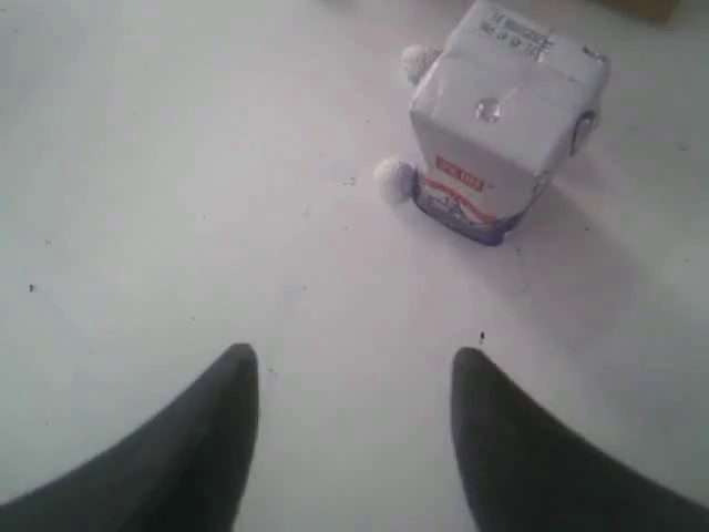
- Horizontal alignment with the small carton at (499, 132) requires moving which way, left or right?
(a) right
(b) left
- (a) right
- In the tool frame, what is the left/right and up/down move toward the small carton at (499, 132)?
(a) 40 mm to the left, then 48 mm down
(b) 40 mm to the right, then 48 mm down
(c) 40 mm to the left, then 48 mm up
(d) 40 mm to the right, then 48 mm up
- (d) 40 mm to the right, then 48 mm up
